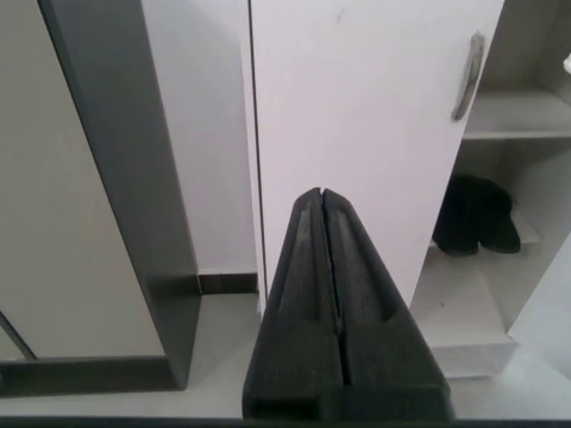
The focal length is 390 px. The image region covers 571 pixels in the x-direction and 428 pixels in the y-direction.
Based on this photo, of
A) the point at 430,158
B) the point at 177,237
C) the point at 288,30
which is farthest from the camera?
the point at 177,237

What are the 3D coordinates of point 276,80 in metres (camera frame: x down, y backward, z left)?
(-0.129, -0.381, 0.009)

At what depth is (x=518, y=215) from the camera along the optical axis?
0.68m

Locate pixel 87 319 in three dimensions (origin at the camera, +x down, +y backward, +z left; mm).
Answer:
(163, -611, 307)

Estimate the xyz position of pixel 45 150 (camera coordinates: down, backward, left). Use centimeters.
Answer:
(-6.7, -41.9, 25.3)

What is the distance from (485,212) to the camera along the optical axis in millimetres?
659

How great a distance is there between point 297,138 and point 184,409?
59.7cm

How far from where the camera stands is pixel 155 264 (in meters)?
0.61

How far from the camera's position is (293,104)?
15.68 inches

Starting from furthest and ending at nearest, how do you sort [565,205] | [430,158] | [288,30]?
1. [565,205]
2. [430,158]
3. [288,30]

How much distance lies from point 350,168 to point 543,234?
39.0 centimetres

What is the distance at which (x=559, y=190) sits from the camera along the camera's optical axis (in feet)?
1.93

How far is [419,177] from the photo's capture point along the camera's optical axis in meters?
0.47

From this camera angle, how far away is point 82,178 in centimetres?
44.2

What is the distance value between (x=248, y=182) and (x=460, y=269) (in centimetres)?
48.5

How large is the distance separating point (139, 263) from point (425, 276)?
0.57 metres

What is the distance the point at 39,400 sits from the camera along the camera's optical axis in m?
0.77

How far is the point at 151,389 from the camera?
30.58 inches

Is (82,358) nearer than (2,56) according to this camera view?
No

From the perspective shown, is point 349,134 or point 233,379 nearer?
point 349,134

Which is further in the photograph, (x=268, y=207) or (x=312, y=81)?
(x=268, y=207)

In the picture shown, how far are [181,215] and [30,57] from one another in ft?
1.44

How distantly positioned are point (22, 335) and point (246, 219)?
0.43 meters
